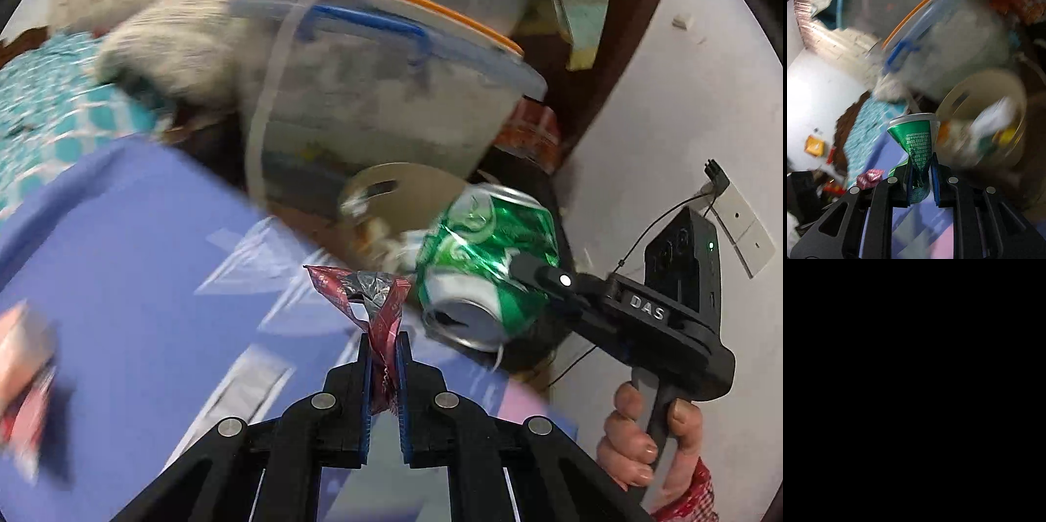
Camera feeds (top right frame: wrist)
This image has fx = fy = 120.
Tell me if the crushed green can at (917, 139) is nearer to the camera than 6 cm. Yes or no? No
Tell me if the point at (836, 99) is nearer to the camera than 310 cm. Yes or no? Yes
Tell me if the beige bin at (1020, 93) is nearer to the camera than 7 cm. Yes or no? No
Tell me if the point at (843, 36) is nearer to the camera than 50 cm. Yes or no? No
Tell me if the point at (831, 128) is nearer to the camera than 360 cm. Yes or no? Yes
